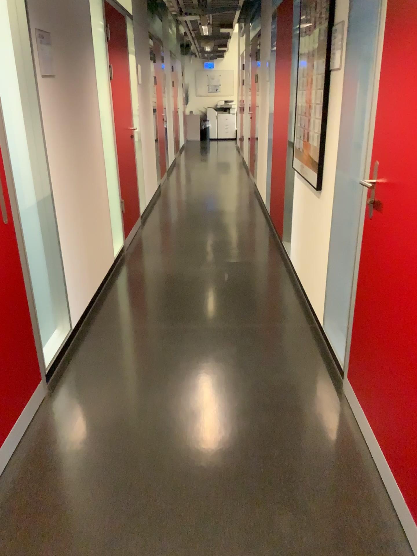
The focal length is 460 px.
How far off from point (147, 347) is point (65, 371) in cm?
49

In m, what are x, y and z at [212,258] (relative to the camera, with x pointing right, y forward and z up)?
(0.05, 4.24, 0.12)

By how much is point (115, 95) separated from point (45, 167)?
1.88m

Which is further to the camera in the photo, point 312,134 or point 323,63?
point 312,134

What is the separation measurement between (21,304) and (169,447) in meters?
0.90

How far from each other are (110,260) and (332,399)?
2.26 m

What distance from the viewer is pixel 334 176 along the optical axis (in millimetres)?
2449

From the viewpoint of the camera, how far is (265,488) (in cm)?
176

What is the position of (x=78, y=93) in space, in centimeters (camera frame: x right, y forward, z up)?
(-83, 297, 114)

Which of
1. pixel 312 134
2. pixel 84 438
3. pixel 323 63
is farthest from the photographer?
pixel 312 134

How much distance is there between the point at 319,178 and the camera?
107 inches

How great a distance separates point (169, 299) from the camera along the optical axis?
3400 millimetres

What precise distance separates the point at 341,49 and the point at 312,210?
95cm

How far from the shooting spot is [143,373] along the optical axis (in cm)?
251

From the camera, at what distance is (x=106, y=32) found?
3.77 m

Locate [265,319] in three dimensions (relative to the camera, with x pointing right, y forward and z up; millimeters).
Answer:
(383, 3090, -316)

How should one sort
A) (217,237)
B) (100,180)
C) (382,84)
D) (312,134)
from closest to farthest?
(382,84)
(312,134)
(100,180)
(217,237)

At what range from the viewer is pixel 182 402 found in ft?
7.43

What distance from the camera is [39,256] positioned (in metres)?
2.38

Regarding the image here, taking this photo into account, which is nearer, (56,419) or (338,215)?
(56,419)

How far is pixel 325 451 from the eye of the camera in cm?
193

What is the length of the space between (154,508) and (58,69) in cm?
228

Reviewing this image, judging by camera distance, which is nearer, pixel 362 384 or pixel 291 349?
pixel 362 384
